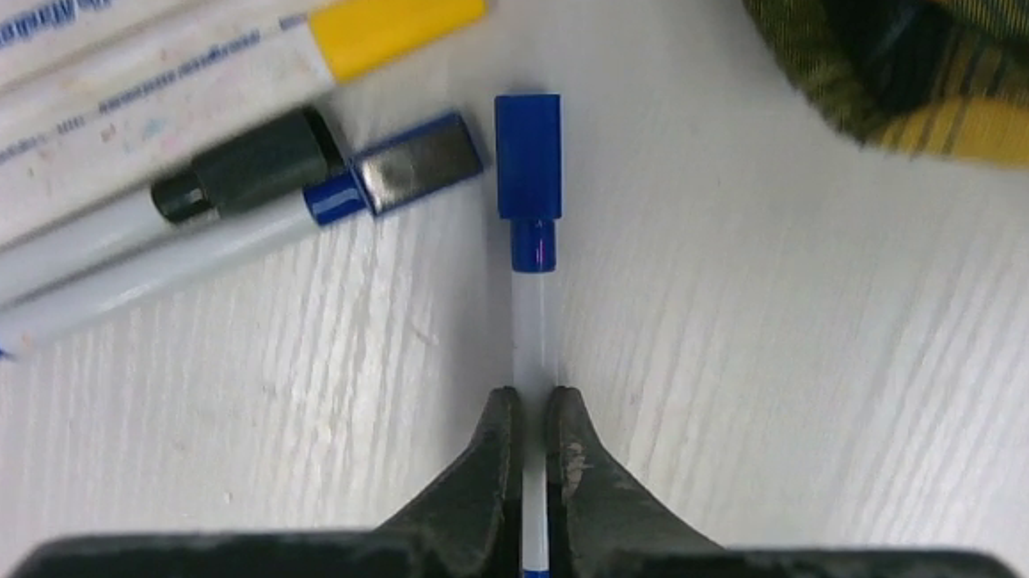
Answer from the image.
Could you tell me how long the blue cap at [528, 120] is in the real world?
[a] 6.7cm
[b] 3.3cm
[b]
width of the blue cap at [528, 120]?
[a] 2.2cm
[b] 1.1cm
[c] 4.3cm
[b]
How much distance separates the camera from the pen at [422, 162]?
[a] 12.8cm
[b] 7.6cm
[a]
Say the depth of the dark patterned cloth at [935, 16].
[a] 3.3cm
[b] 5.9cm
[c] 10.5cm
[c]
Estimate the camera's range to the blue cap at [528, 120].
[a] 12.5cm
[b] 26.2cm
[a]
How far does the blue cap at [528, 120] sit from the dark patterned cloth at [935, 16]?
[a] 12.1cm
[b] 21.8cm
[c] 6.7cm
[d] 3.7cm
[c]
